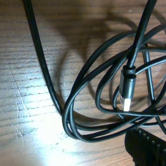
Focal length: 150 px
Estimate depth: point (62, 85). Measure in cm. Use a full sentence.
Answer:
Point (62, 85) has a depth from the camera of 13.0 cm.
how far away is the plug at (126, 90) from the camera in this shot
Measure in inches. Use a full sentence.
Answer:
Along the camera's viewing axis, the plug at (126, 90) is 4.2 in out.
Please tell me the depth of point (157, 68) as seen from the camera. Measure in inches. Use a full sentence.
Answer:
From where the picture was taken, point (157, 68) is about 6.9 in away.
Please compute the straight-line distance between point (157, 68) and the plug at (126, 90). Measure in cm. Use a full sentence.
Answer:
The actual distance between point (157, 68) and the plug at (126, 90) is close to 8.6 cm.
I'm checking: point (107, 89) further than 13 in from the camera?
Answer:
no
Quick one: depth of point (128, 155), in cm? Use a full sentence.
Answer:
Measured from the camera, point (128, 155) is 24.2 cm away.
